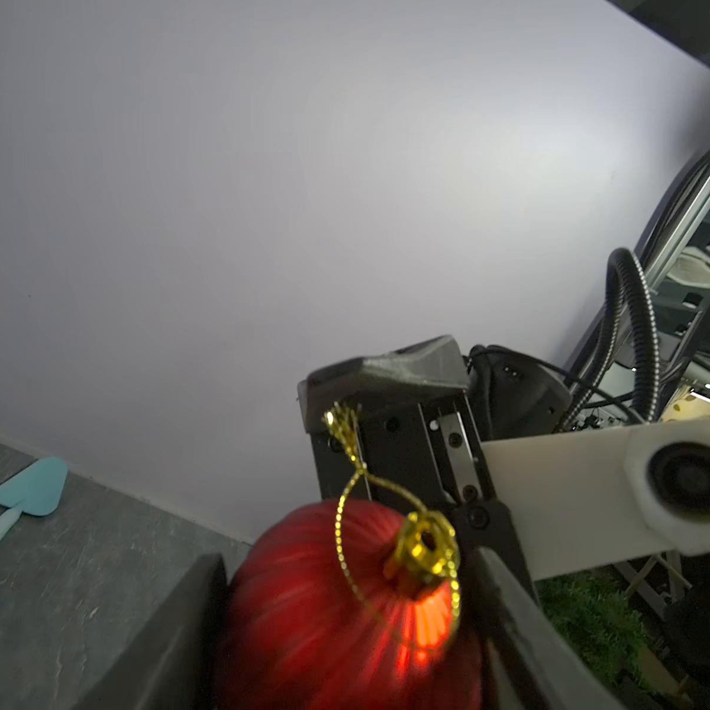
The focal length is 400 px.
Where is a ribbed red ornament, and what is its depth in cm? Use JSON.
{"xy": [308, 652], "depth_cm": 6.4}
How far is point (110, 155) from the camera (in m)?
0.57
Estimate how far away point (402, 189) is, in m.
0.60
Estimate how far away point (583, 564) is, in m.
0.13
